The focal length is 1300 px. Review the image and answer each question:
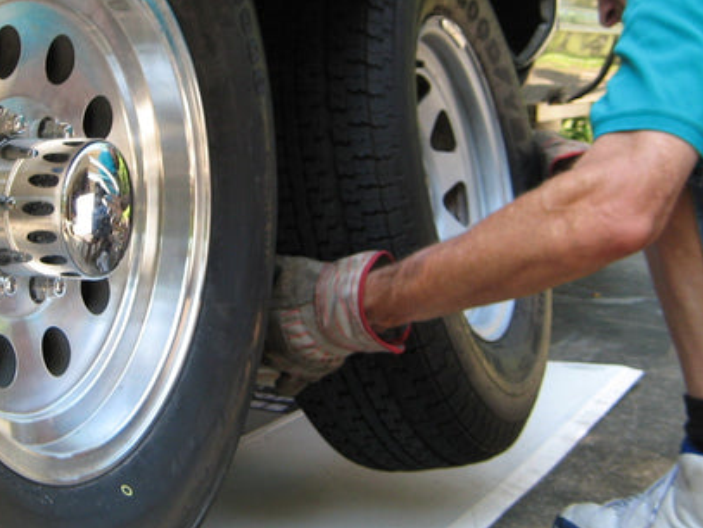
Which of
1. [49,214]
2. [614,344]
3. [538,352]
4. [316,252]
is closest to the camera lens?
[49,214]

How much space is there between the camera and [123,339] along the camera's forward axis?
1540mm

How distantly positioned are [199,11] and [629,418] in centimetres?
152

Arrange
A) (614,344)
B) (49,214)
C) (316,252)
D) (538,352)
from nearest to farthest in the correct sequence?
(49,214)
(316,252)
(538,352)
(614,344)

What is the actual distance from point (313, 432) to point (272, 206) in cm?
86

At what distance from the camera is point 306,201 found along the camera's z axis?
1.87 metres

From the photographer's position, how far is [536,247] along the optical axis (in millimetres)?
1656

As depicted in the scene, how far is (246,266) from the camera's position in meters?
1.62

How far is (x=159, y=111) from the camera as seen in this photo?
153 cm

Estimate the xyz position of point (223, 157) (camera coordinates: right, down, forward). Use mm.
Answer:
(-157, -130, 1586)

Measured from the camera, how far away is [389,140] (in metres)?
1.84

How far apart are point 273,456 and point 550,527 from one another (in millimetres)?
493

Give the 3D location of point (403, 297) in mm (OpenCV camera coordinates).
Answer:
(67, 43, 1704)

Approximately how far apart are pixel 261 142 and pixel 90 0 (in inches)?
12.0

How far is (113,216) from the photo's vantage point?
4.48ft

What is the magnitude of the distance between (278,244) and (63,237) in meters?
0.62

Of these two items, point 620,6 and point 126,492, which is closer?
point 126,492

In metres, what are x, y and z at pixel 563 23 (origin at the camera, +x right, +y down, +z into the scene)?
(0.48, -0.55, 2.98)

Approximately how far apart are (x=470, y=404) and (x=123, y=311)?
0.64 meters

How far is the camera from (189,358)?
1.53 meters

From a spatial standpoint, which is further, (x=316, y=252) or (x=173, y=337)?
(x=316, y=252)

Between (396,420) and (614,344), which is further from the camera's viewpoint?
(614,344)

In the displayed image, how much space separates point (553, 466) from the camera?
7.60 ft
